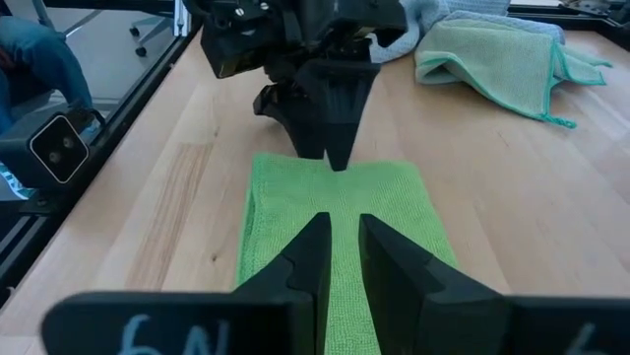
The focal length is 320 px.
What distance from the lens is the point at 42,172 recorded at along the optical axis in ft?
0.78

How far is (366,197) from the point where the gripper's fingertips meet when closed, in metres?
0.17

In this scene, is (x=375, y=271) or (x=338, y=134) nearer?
(x=375, y=271)

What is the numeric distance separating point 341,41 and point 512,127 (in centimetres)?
26.3

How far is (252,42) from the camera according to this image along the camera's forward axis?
0.736ft

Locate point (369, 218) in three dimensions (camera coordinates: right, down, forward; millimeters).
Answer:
(18, 13, 102)

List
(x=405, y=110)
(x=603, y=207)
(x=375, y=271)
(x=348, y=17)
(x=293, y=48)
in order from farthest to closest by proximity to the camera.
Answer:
(x=405, y=110) → (x=603, y=207) → (x=293, y=48) → (x=348, y=17) → (x=375, y=271)

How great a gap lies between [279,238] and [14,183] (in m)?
0.22

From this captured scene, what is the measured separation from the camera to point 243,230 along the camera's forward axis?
247mm

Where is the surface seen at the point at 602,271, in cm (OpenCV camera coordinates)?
(21.4, 7.0, 23.5)

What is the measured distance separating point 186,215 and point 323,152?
12.9 cm

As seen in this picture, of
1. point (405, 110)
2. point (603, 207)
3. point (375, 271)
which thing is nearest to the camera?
point (375, 271)

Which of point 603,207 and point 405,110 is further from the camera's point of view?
point 405,110

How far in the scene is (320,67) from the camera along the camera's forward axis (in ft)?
0.72

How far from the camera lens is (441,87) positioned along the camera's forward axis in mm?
421

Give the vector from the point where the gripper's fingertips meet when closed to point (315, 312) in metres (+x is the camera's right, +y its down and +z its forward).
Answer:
(-0.010, 0.007, -0.047)

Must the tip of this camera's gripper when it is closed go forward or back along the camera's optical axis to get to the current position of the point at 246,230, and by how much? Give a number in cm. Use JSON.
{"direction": "forward", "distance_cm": 13.7}

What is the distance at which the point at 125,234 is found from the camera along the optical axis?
240 mm

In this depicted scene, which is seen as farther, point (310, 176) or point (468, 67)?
point (468, 67)

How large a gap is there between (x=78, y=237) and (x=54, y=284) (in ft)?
0.12

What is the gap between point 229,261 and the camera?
0.23 m

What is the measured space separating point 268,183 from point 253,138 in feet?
0.23

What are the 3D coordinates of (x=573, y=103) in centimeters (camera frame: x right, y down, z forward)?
(33.3, -9.6, 40.6)

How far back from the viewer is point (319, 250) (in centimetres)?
7.7

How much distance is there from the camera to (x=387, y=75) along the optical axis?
0.44 metres

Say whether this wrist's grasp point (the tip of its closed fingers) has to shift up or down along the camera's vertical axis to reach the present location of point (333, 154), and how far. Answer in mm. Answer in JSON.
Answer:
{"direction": "up", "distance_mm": 36}

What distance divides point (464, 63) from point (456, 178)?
7.74 inches
